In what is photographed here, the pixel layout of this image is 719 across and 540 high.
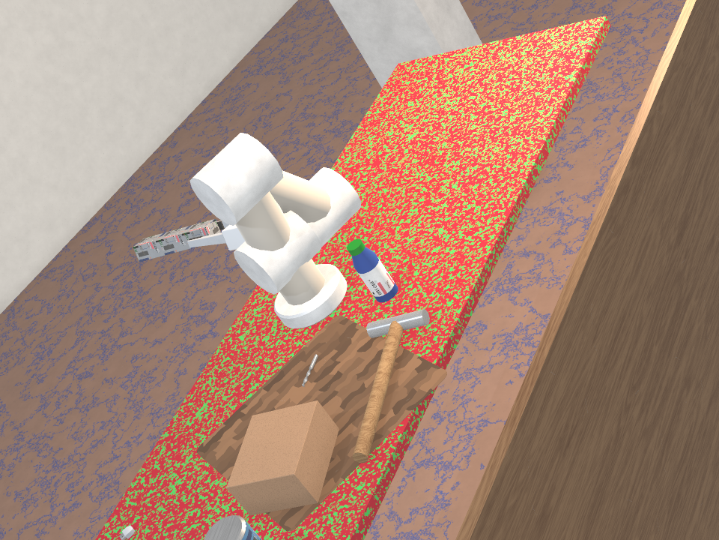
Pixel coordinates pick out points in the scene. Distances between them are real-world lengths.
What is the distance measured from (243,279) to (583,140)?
1.262 m

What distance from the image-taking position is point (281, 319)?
228.4cm

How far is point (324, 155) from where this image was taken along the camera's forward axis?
15.232 ft

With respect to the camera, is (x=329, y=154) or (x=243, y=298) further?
(x=329, y=154)

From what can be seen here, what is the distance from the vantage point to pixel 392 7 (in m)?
3.394

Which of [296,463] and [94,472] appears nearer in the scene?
[296,463]

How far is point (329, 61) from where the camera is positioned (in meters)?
5.281

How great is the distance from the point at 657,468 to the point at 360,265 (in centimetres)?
61.7

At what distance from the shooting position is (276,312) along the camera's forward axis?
2291mm

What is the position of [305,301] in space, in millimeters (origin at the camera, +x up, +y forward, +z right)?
(-58, 2261, -99)

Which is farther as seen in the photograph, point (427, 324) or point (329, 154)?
point (329, 154)

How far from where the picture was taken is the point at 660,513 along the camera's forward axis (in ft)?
6.147

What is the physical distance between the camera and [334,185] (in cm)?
233.9

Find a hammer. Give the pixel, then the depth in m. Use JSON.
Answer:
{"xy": [383, 373], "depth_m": 2.002}

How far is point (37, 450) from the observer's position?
4.106m

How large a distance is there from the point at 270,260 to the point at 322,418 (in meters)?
0.353

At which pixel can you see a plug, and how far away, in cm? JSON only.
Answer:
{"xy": [126, 532], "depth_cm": 206.0}

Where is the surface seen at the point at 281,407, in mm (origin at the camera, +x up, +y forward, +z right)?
(-238, 2118, -136)

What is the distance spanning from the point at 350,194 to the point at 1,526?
6.950 ft
